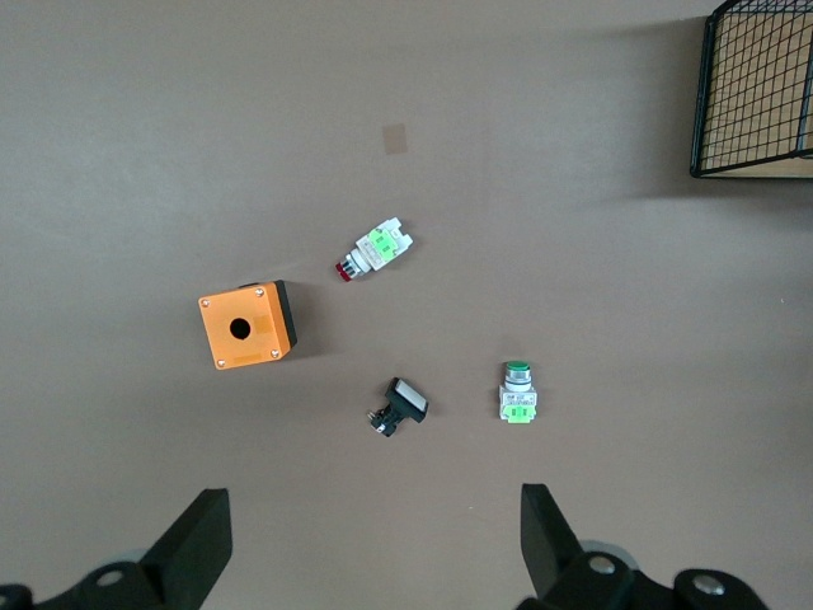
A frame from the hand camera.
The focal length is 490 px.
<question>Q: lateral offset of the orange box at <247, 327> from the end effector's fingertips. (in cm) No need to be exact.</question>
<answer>left: 16 cm</answer>
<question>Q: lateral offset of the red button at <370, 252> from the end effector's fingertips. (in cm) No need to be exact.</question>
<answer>left: 3 cm</answer>
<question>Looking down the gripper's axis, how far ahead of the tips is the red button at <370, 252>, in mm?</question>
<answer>362 mm</answer>
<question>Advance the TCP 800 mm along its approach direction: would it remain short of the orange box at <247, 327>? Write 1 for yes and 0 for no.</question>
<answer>0</answer>
